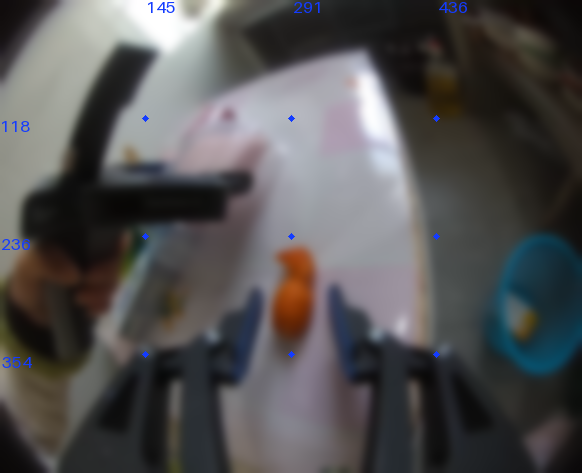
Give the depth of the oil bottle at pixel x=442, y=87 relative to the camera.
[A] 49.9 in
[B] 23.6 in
[B] 23.6 in
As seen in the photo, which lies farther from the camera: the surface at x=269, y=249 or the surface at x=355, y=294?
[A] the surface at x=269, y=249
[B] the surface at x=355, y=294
[A] the surface at x=269, y=249
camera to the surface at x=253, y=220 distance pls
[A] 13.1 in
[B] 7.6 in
[B] 7.6 in
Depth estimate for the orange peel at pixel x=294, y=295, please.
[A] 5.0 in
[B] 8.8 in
[A] 5.0 in
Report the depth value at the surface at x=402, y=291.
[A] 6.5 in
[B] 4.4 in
[B] 4.4 in
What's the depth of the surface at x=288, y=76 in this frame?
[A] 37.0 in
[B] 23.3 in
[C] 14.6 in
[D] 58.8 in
[C] 14.6 in
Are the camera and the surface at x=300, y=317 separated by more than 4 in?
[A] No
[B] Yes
[B] Yes
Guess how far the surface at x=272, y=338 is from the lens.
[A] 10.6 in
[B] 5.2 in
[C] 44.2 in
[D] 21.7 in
[B] 5.2 in
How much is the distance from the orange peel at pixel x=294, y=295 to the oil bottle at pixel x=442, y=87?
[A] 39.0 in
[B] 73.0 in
[A] 39.0 in
